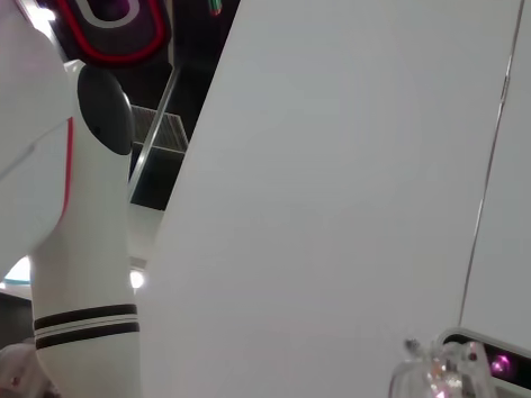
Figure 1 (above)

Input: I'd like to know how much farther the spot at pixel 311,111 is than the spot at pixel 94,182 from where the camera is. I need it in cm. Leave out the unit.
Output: 46.7
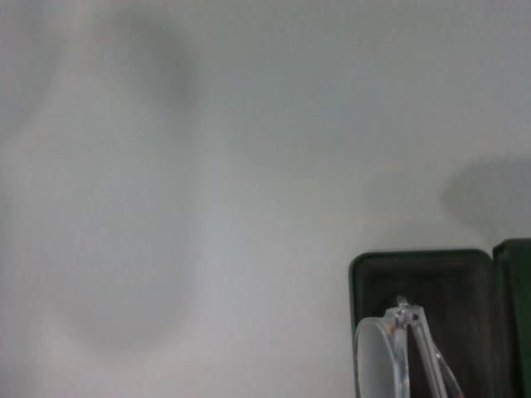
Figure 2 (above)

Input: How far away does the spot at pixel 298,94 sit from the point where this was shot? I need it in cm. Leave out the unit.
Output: 24.8
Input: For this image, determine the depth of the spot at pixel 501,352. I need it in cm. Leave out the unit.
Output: 22.0
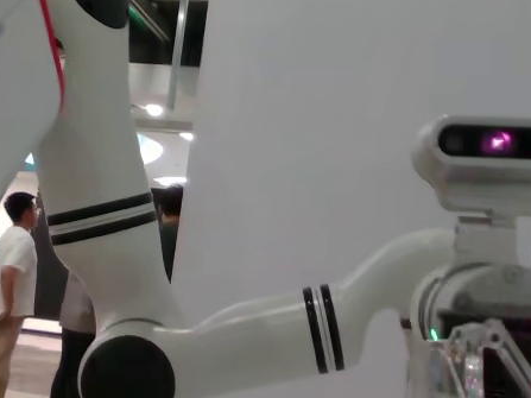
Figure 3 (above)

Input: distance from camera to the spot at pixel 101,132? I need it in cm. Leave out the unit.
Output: 44.8
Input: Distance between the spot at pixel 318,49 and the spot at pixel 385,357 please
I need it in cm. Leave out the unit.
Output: 35.1
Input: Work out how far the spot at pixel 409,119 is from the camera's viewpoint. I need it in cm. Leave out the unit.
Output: 79.4
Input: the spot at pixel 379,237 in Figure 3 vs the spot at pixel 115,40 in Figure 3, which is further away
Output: spot at pixel 379,237 in Figure 3
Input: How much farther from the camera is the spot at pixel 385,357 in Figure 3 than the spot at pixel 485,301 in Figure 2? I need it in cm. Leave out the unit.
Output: 54.8
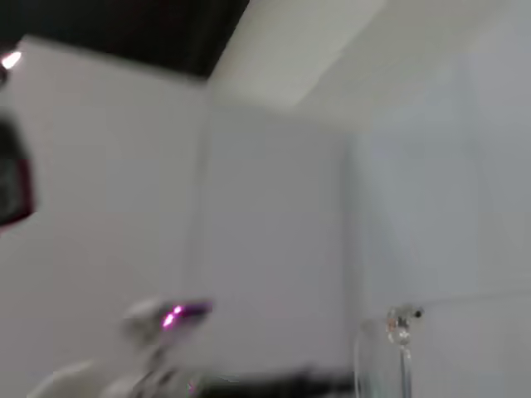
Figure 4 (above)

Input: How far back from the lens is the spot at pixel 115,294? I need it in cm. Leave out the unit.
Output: 93.6
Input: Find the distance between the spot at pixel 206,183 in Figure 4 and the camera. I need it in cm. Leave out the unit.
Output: 110.0
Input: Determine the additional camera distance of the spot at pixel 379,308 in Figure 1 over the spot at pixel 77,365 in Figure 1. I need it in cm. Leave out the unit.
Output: 36.1
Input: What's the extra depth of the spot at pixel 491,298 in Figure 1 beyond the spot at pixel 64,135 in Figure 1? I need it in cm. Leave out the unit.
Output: 43.5
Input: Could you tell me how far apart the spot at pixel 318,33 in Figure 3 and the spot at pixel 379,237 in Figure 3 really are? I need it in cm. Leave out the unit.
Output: 24.5
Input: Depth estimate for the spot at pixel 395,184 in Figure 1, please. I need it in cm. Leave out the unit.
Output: 88.1
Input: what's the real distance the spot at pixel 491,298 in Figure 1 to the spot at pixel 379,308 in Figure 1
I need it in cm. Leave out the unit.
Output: 13.6
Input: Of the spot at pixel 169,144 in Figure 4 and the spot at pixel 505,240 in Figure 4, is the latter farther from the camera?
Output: no
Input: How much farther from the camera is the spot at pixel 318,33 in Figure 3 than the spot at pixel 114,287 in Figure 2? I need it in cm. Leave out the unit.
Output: 59.0
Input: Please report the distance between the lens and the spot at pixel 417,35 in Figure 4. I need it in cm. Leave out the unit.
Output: 113.5
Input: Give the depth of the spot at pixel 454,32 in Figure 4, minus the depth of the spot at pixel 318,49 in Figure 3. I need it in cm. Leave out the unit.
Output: 20.6
